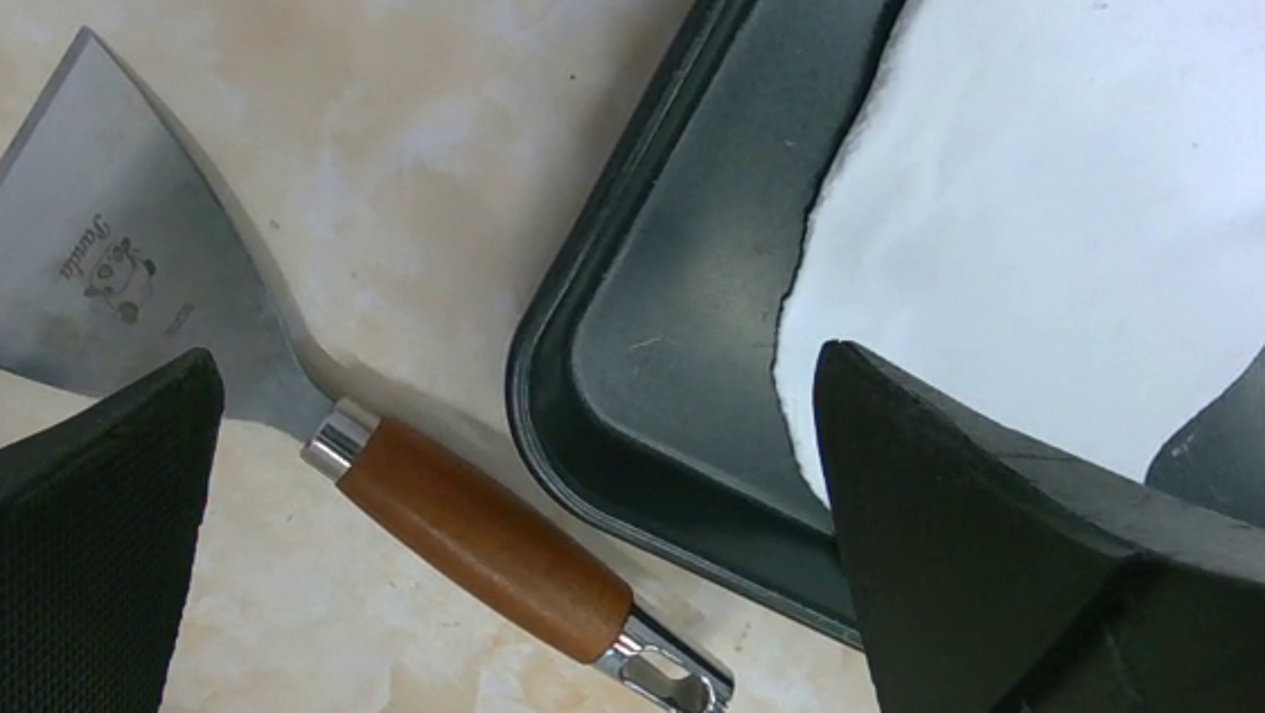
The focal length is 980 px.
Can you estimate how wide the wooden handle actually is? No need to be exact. 1 inch
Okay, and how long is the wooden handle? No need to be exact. 3 inches
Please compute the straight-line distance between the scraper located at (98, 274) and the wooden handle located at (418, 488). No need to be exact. 4 inches
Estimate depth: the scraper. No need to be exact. 9 inches
